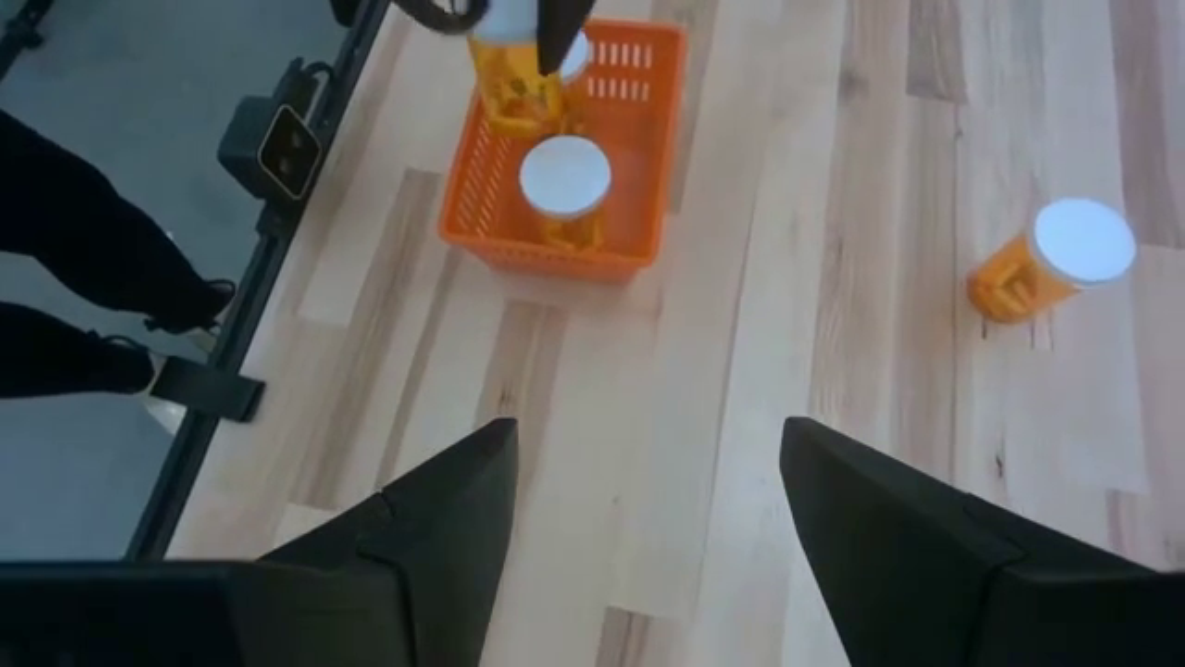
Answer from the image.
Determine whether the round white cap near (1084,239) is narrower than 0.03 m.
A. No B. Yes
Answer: A
